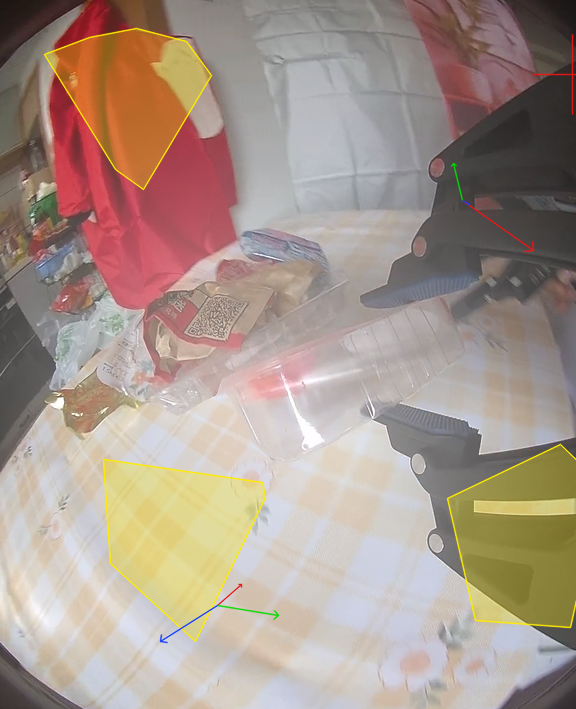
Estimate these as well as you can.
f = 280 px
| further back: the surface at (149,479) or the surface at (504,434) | surface at (149,479) |
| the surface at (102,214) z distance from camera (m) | 0.346 |
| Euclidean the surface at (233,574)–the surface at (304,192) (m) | 0.905 |
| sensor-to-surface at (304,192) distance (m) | 0.758 |
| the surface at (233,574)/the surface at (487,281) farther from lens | surface at (487,281) |
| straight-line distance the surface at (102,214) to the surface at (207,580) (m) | 0.511 |
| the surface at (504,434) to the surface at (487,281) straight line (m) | 0.124 |
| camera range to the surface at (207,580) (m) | 0.122 |
